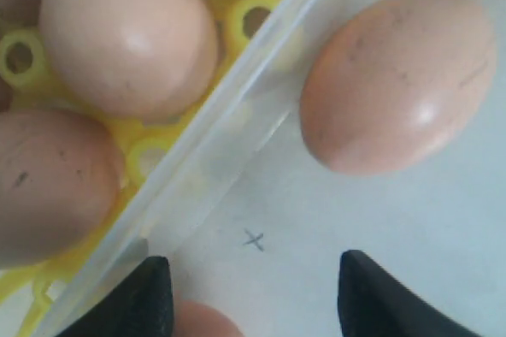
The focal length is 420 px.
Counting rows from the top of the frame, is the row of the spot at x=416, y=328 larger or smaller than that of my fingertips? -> larger
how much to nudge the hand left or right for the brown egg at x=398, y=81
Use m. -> 0.036 right
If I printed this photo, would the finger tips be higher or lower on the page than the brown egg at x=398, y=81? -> lower
